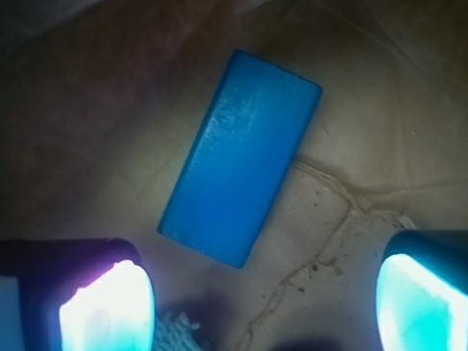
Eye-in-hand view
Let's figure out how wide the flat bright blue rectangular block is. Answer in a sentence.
It measures about 0.029 m.
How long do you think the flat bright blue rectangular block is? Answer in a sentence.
It measures roughly 0.061 m.
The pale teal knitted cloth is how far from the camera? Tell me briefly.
Somewhere near 0.104 m.
